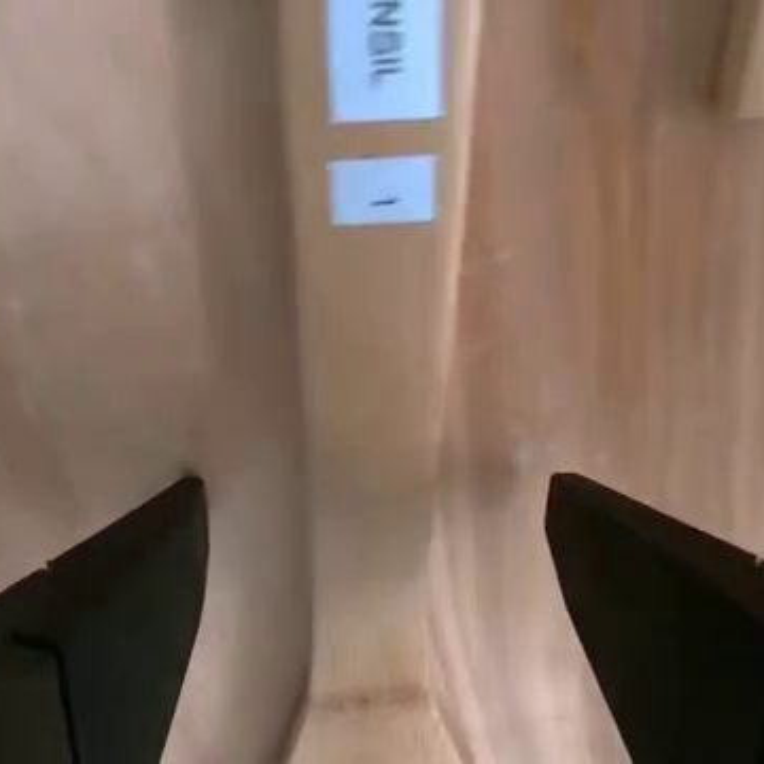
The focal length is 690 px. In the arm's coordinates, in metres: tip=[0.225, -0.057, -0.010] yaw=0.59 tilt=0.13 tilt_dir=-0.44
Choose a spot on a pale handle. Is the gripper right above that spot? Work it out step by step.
Pale handle: pixel (366, 383)
Spot straight below the gripper: (392, 497)
Gap right in the picture ~ -0.006 m
Gap up in the picture ~ 0.022 m
Picture right, in the arm's axes = (cos(yaw), sin(yaw)) = (cos(0.59), sin(0.59)) = (0.831, 0.556)
Picture up, in the arm's axes = (-sin(yaw), cos(yaw)) = (-0.556, 0.831)
Move = gap right * picture right + gap up * picture up = -0.006 * (0.831, 0.556) + 0.022 * (-0.556, 0.831) = (-0.017, 0.015) m
New position = tip + move = (0.225, -0.057) + (-0.017, 0.015) = (0.208, -0.042) m
Distance to move = sqrt((-0.017)**2 + 0.015**2) = 0.023 m
Lined up (within 0.02 m)? 0.023 >= 0.02, so no
